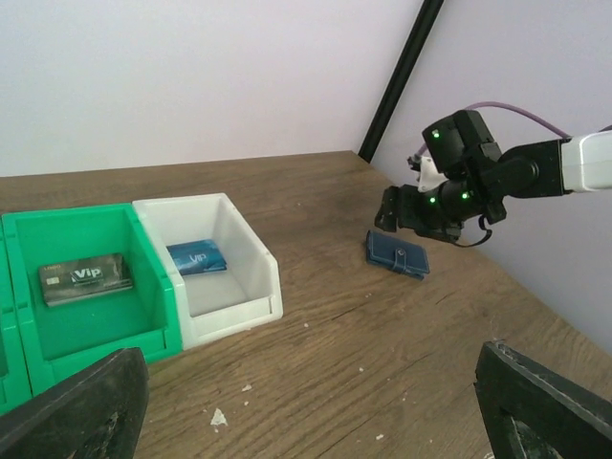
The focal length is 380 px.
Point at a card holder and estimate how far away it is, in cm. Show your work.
Location: (403, 257)
Endpoints: (365, 245), (429, 266)
Size in pixels = √((429 - 365)² + (266 - 245)²) = 67 px
Physical size ≈ 11.2 cm
Distance from the camera = focal length × physical size / size in pixels = 380 × 11.2 / 67 = 63.5 cm
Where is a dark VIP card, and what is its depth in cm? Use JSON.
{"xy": [86, 277], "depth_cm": 41.7}
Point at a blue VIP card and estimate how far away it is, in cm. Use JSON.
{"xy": [196, 257], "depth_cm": 49.7}
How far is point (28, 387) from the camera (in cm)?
29.1
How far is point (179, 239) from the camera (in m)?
0.506
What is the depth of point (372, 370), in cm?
45.3
